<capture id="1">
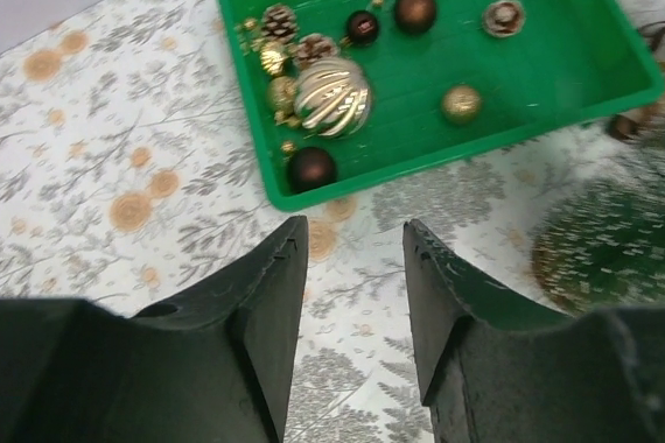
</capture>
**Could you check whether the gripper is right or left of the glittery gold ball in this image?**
left

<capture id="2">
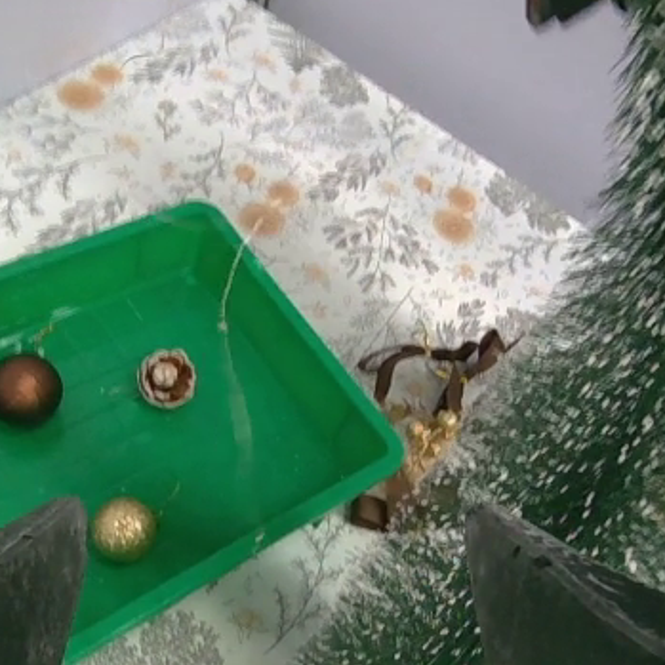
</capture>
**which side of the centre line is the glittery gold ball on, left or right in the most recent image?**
left

